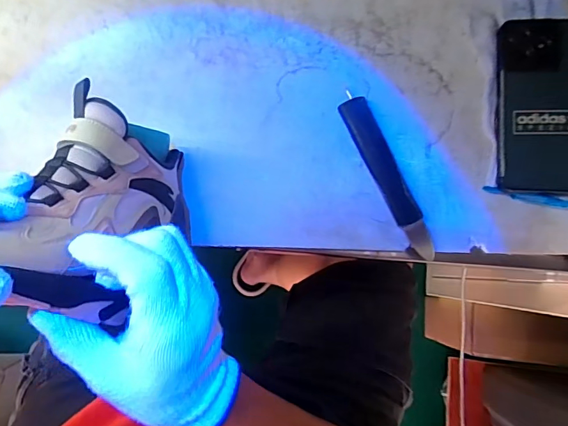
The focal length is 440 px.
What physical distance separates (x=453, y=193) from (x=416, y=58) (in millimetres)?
140

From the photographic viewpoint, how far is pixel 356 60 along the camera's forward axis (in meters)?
0.457

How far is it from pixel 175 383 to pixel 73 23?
0.397 meters

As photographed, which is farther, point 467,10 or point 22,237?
point 467,10

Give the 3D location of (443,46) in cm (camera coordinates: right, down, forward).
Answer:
(15.6, -16.6, 45.8)

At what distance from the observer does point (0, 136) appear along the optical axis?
1.460ft

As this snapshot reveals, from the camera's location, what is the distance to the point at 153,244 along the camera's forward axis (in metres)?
0.264

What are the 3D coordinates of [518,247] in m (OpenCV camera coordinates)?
(0.219, 0.033, 0.440)

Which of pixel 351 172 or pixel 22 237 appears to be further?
pixel 351 172

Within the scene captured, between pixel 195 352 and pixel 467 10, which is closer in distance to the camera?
pixel 195 352

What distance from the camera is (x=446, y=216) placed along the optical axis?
1.449 feet

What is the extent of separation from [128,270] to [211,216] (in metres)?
0.193

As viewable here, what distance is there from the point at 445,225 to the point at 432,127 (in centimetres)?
9.7

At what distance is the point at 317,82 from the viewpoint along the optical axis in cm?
45.5

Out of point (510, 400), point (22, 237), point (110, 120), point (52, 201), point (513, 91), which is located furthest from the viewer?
point (510, 400)

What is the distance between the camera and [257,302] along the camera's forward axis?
112.8cm

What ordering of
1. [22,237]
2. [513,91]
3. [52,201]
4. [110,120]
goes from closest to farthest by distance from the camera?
[22,237] < [52,201] < [110,120] < [513,91]

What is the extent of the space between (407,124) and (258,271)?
0.658m

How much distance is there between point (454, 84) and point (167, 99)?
0.286m

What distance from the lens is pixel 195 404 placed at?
0.291 meters

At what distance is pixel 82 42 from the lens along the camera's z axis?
0.456 m

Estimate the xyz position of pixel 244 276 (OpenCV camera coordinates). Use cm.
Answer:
(-10.0, 15.6, 108.6)

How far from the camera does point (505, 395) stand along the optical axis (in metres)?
0.893
